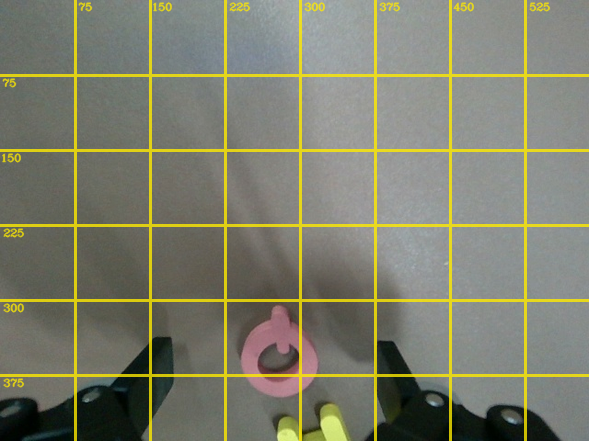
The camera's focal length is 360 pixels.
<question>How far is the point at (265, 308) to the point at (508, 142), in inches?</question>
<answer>roughly 4.7 inches</answer>
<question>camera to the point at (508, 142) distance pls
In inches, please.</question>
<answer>roughly 5.5 inches</answer>
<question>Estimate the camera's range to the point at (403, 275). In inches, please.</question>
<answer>roughly 5.9 inches</answer>
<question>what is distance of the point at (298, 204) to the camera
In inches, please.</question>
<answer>roughly 5.7 inches</answer>
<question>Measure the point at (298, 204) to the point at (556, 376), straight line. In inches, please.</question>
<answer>roughly 5.4 inches</answer>
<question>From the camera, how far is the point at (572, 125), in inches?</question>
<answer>roughly 5.5 inches</answer>
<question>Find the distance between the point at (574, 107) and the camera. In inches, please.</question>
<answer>roughly 5.4 inches</answer>
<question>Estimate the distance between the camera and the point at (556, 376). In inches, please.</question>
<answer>roughly 6.2 inches</answer>
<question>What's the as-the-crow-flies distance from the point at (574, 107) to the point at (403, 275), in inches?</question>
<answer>roughly 3.7 inches</answer>
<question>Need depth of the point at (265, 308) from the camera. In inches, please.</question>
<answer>roughly 6.0 inches</answer>
